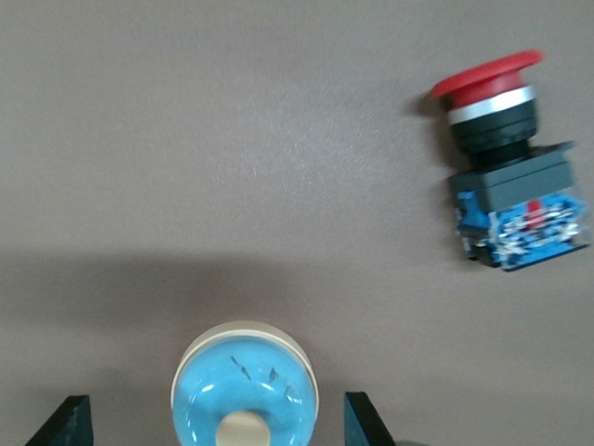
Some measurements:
1. wrist camera vertical offset from the tool axis to the blue bell seen at (244, 418)
Answer in a sentence.
The up/down move of the end effector in its own frame that lines it up with the blue bell seen at (244, 418) is 2 mm down.
2. Could you tell me how far to the left or right the blue bell seen at (244, 418) is from the fingers? Answer in a sentence.
For the fingers to line up with the blue bell seen at (244, 418), the hand should shift 10 mm right.
